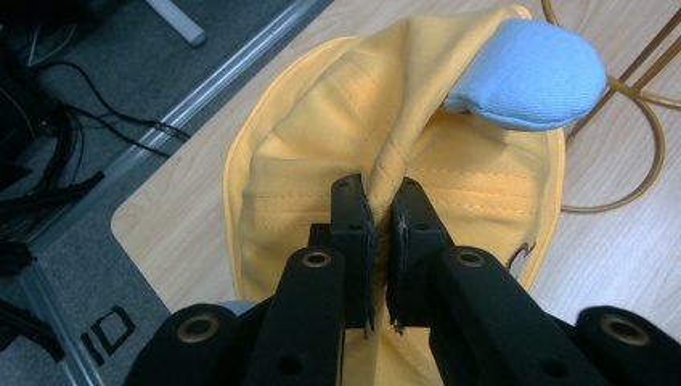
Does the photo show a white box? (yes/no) no
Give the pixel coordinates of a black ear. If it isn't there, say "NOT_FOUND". NOT_FOUND
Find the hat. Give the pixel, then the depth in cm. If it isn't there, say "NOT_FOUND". (402, 137), 10.2 cm
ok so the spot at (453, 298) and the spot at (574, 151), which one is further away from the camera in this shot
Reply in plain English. The spot at (574, 151) is more distant.
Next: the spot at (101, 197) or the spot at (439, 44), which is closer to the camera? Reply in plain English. The spot at (439, 44) is the nearer one.
